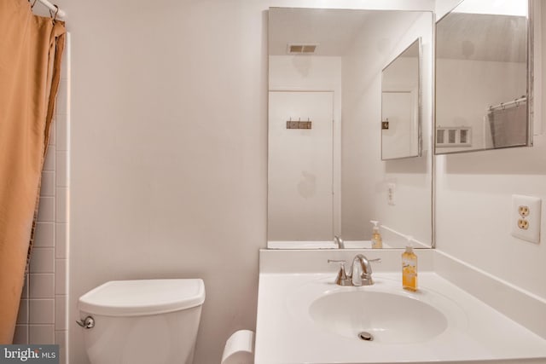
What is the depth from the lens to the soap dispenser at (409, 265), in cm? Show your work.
Edge pixels: (409, 245), (409, 290)
Actual size across the view ≈ 15.4 cm
Size in the image = 290 - 245 = 45 px
Focal length ≈ 300 px
Distance = focal length × actual size / size in the image = 300 × 15.4 / 45 = 102.7 cm
